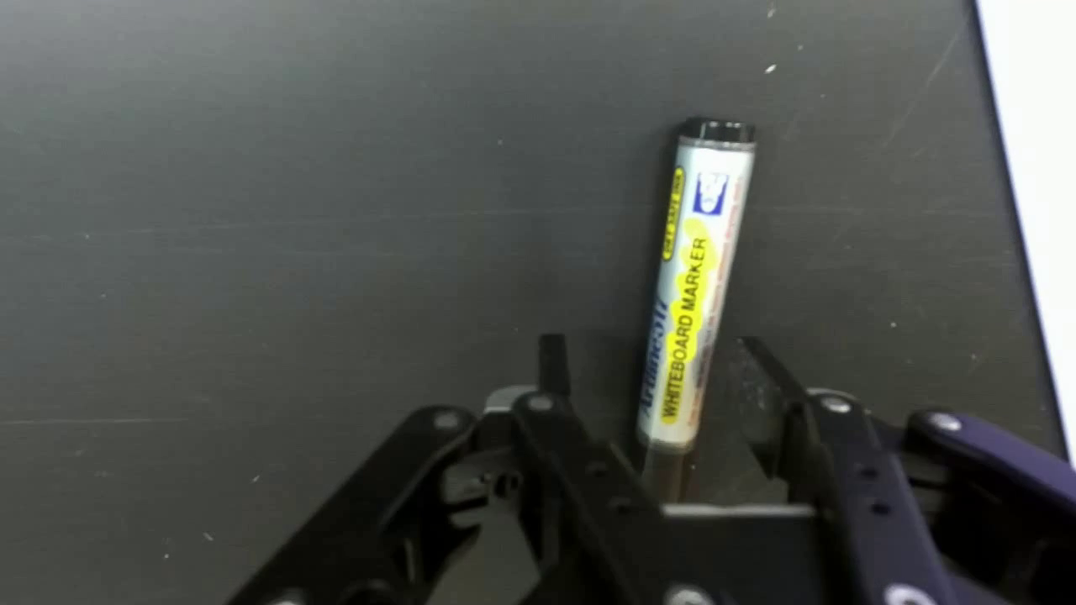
The camera sees the marker at a depth of 6 inches.
